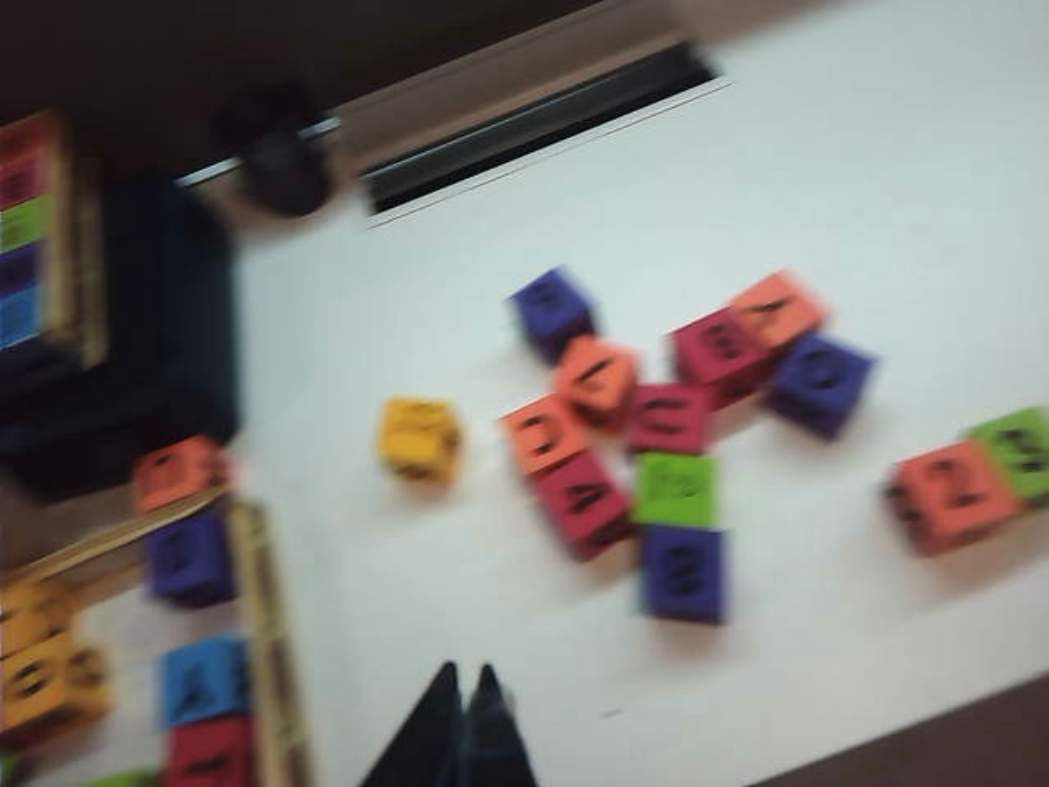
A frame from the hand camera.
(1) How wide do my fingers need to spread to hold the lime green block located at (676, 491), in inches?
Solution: 2.0
